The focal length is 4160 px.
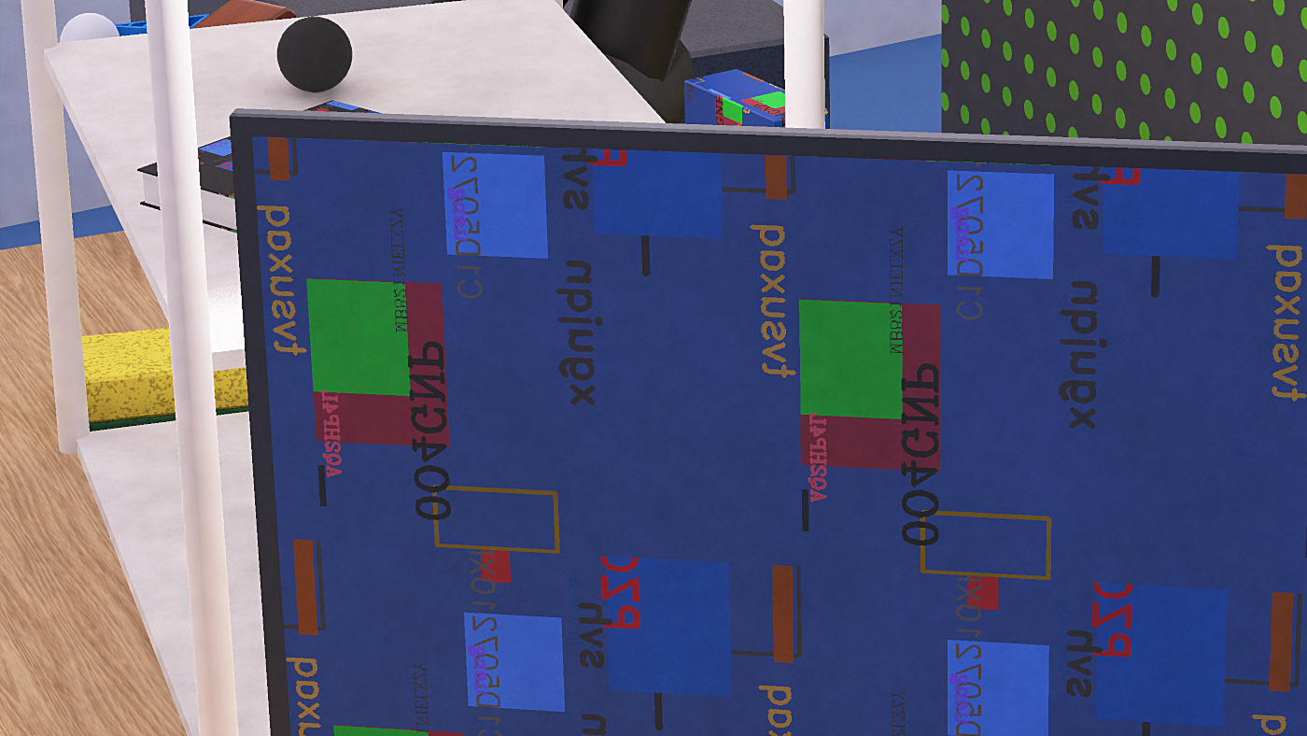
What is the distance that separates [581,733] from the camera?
171.2 centimetres

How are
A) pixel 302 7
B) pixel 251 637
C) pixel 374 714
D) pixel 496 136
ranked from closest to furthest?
pixel 496 136 → pixel 374 714 → pixel 251 637 → pixel 302 7

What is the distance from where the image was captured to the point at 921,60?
5.78 m

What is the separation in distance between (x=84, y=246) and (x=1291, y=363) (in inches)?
49.64

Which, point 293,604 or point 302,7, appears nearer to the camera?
point 293,604

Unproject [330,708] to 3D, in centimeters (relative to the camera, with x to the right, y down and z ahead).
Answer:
(-13.5, 14.2, 172.9)

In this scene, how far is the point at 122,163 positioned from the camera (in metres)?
2.10

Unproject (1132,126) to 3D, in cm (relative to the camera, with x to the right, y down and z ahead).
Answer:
(30.8, -15.5, 267.4)

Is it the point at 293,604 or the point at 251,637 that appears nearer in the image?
the point at 293,604

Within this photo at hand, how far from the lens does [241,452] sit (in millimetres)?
2344

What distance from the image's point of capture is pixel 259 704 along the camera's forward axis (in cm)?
204.7

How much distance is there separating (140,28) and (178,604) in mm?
687

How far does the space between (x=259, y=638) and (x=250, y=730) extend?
0.10m

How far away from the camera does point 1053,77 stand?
108.98 inches

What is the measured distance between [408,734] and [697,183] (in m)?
0.28

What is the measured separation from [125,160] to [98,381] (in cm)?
31.2

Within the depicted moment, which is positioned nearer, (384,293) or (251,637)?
(384,293)

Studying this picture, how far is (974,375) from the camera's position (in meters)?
1.62

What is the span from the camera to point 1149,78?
8.668 feet

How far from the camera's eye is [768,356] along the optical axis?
1.63m

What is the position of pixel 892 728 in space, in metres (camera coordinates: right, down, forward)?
(0.097, 0.146, 1.684)

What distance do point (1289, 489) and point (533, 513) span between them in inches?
11.91

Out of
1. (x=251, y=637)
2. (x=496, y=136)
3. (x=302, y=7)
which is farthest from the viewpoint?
(x=302, y=7)
